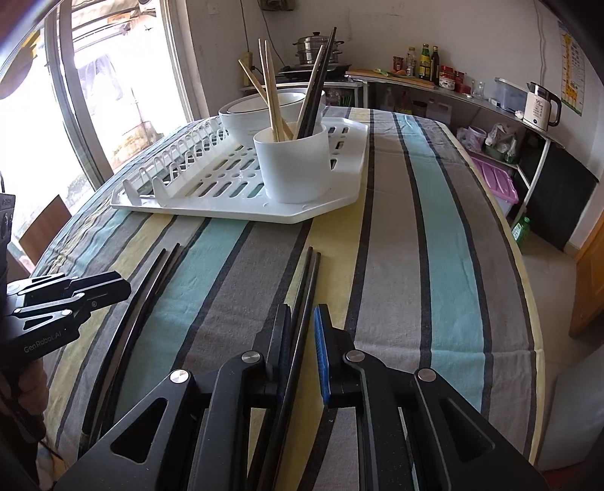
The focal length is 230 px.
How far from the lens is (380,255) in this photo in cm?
17.5

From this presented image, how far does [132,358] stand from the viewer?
0.424ft

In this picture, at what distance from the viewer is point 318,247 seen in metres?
0.19

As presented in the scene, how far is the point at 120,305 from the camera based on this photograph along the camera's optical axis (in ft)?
0.54

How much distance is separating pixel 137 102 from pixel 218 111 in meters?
2.43

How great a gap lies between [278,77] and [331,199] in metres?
1.46

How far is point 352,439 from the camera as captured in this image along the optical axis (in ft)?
0.31

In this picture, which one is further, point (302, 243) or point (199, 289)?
point (302, 243)

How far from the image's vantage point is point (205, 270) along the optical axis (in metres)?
0.18

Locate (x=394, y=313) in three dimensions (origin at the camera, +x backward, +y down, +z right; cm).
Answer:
(-14.2, 4.0, 6.2)

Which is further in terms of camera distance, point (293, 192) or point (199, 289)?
point (293, 192)

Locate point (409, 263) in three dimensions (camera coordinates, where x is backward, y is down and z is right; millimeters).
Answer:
(-168, 8, 85)

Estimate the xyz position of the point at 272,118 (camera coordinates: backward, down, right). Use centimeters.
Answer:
(-19.9, -13.2, -2.7)

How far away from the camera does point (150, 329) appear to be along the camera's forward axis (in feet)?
0.48

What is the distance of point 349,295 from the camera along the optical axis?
156 mm

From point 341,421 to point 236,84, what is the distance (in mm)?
1508

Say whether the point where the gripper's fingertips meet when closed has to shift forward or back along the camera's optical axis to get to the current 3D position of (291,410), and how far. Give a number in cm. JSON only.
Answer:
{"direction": "back", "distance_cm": 2.1}

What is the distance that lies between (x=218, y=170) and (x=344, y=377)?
0.30 m

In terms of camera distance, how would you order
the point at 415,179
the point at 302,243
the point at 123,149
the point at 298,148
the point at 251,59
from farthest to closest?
the point at 123,149, the point at 251,59, the point at 415,179, the point at 302,243, the point at 298,148

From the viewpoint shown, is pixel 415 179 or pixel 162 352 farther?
pixel 415 179

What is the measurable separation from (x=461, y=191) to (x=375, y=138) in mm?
170

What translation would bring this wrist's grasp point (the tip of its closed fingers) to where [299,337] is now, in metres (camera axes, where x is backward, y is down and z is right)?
(-0.008, 0.015, -0.002)

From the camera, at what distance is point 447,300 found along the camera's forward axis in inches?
5.58

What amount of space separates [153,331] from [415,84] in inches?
46.87

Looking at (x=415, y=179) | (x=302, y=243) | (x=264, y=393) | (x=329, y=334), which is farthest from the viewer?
(x=415, y=179)

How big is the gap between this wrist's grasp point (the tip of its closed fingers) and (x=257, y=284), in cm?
5.2

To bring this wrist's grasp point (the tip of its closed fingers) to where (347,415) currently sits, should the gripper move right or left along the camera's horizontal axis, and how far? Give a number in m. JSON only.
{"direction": "right", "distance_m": 0.025}
